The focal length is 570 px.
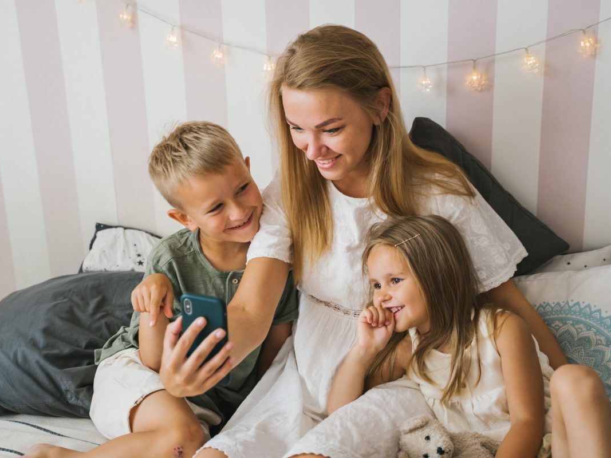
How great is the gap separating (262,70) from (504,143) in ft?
2.49

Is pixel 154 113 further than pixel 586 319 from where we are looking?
Yes

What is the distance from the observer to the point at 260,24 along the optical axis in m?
1.75

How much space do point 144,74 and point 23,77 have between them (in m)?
0.46

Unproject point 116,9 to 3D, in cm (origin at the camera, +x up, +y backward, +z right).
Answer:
(72, -187, -62)

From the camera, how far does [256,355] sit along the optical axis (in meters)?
1.46

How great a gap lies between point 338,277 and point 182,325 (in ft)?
1.47

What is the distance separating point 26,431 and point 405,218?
1075 mm

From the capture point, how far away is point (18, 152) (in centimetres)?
208

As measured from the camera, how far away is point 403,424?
3.85ft

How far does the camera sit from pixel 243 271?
4.78 feet

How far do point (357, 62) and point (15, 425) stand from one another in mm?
1233

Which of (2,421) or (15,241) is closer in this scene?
(2,421)

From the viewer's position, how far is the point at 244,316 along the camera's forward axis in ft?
4.11

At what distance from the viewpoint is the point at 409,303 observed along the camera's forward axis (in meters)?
1.26

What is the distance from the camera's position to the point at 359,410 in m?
1.20

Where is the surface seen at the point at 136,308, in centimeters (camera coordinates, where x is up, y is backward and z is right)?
(-19, -133, -39)

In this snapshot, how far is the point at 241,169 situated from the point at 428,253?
480 mm

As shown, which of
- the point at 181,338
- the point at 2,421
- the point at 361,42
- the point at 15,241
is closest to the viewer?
the point at 181,338

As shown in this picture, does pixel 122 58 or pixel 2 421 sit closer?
pixel 2 421

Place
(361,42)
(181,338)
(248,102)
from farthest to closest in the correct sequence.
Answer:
(248,102), (361,42), (181,338)

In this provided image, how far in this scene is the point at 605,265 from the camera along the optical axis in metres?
1.50

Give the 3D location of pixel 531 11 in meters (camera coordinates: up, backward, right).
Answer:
(0.58, -1.50, 0.60)
